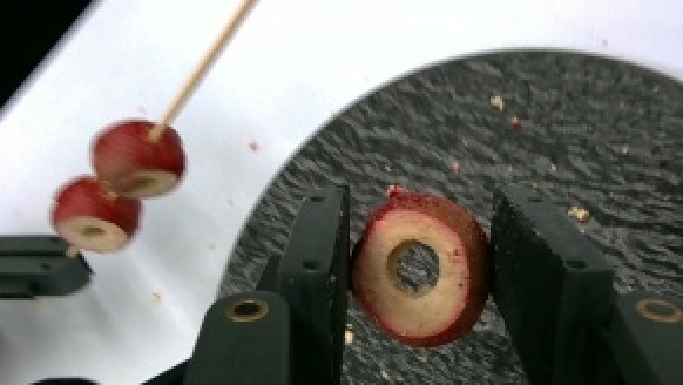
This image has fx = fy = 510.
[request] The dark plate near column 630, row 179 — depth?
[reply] The depth is 158 mm.
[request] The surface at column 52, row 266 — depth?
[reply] The depth is 228 mm.
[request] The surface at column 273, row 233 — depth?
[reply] The depth is 218 mm.
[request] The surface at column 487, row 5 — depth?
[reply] The depth is 232 mm.
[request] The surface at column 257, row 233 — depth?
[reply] The depth is 220 mm.
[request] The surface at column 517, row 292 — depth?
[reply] The depth is 82 mm.
